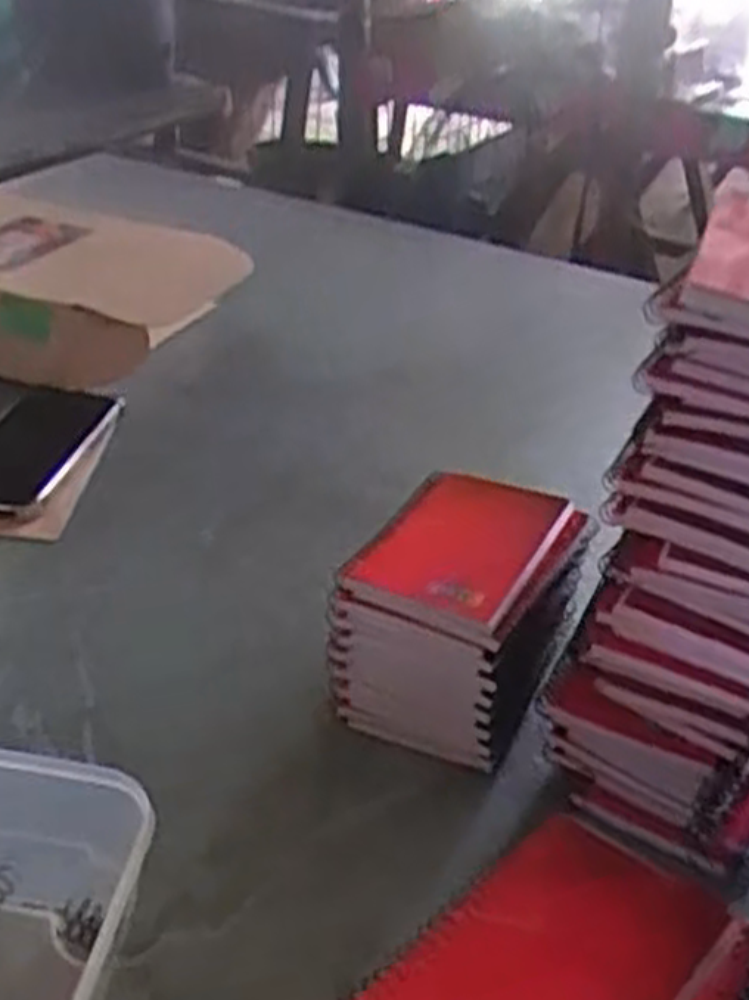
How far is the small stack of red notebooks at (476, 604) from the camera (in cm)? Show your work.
Edges: (487, 478), (403, 746)
True span ≈ 15.7 cm
Apparent span = √((487 − 403)² + (746 − 478)²) = 281 px
Focal length ≈ 1180 px
Distance = focal length × true span ÷ apparent span = 1180 × 15.7 ÷ 281 = 65.9 cm
